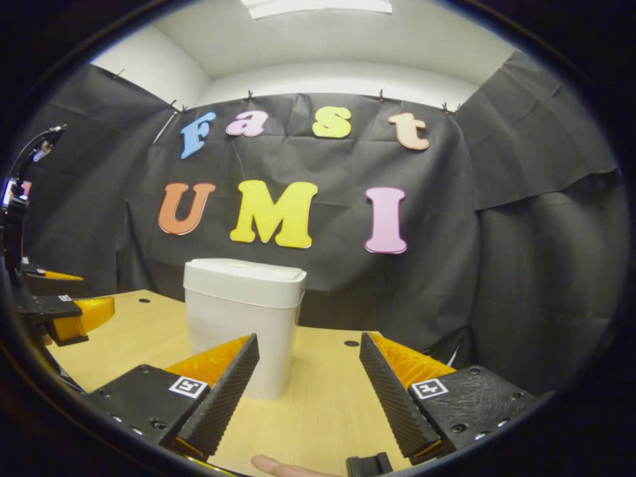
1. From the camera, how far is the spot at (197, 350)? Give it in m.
Somewhere near 0.279 m.
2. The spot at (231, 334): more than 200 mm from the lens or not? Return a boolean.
true
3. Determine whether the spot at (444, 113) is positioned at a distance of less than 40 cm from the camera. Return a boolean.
false
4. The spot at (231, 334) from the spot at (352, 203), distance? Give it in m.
Close to 0.720 m.
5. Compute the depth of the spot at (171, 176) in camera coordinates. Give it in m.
Somewhere near 0.904 m.
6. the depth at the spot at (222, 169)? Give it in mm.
About 917 mm.
